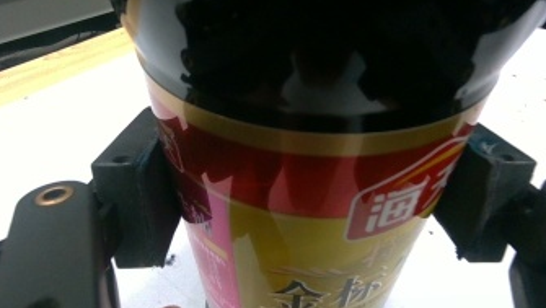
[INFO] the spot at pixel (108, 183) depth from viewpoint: 8 centimetres
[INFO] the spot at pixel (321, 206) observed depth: 6 centimetres
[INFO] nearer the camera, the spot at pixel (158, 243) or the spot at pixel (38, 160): the spot at pixel (158, 243)
